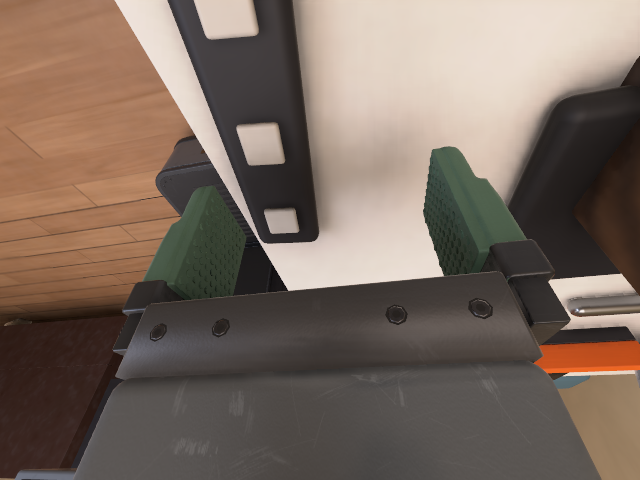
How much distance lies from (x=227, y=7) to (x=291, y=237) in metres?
0.13

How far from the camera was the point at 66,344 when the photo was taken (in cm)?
170.5

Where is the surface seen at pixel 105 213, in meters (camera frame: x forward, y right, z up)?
(1.280, -1.018, 0.126)

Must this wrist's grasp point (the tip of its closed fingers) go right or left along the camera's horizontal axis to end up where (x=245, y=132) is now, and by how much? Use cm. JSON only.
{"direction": "left", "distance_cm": 3.7}

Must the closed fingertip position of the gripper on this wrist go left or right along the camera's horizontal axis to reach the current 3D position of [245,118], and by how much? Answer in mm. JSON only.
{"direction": "left", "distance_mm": 37}

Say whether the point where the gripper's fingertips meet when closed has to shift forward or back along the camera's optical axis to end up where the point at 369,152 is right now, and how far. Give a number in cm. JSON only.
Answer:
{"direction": "forward", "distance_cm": 2.4}

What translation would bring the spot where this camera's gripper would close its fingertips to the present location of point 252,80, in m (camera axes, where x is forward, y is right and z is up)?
(-0.017, -0.030, 0.047)

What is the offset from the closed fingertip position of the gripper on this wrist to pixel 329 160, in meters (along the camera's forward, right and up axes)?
(0.029, 0.004, 0.028)

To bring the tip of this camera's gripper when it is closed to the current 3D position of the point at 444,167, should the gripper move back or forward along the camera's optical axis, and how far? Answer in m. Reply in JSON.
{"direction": "back", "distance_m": 0.030}

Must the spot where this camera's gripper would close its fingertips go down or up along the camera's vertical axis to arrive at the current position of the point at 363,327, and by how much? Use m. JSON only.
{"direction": "down", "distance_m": 0.039}

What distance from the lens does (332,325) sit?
0.06 m

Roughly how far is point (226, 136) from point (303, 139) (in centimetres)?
3.8

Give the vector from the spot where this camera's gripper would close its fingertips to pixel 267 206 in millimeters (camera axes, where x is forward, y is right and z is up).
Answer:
(39, -35, 2)

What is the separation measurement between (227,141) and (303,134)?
3.8 cm

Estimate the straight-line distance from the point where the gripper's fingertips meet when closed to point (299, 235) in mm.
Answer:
65

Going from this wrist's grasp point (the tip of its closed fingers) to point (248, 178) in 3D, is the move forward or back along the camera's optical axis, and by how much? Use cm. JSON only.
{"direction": "forward", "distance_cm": 2.2}

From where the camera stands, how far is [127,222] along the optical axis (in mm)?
1328

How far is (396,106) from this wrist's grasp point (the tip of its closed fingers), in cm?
6.0

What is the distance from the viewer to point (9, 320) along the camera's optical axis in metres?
2.30

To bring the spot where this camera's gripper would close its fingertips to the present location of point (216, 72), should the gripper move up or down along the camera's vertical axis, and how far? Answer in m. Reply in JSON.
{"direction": "up", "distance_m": 0.049}
